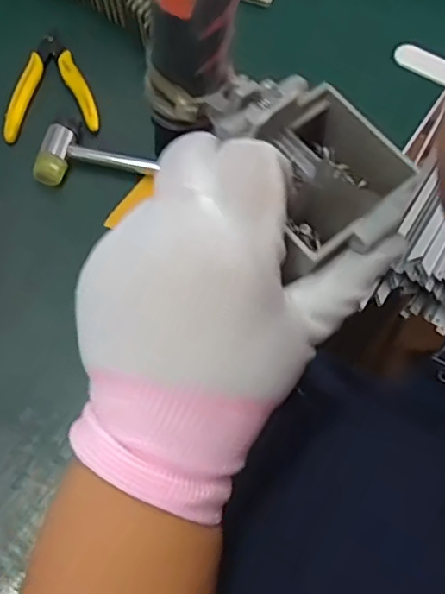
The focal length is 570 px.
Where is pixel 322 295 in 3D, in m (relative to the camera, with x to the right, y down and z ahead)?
(0.037, 0.000, 0.210)

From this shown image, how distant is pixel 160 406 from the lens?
7.47 inches

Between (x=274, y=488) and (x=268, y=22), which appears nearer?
(x=274, y=488)

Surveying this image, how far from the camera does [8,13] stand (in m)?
0.530

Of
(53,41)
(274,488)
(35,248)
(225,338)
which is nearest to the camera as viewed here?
(225,338)

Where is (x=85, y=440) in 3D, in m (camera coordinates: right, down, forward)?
(-0.049, 0.052, 0.202)

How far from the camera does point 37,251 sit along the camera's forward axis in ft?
1.448

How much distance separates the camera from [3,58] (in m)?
0.510

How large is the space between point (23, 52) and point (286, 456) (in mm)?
437

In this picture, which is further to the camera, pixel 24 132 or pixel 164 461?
pixel 24 132

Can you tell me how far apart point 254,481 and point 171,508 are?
8.8 centimetres

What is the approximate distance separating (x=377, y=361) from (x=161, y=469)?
2.347 ft

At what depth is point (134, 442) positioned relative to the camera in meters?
0.192

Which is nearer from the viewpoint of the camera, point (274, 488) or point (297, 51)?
point (274, 488)

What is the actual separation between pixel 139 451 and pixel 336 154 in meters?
0.151

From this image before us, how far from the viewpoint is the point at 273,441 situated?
282 mm

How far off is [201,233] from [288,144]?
0.065m

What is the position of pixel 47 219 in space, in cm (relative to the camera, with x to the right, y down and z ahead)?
(-13.9, -6.1, 44.6)

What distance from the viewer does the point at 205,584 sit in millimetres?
200

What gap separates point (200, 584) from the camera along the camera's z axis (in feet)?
0.653

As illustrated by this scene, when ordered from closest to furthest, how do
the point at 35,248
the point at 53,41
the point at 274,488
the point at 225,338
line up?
the point at 225,338, the point at 274,488, the point at 35,248, the point at 53,41

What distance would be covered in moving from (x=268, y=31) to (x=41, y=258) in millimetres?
309

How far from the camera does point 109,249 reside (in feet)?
0.666
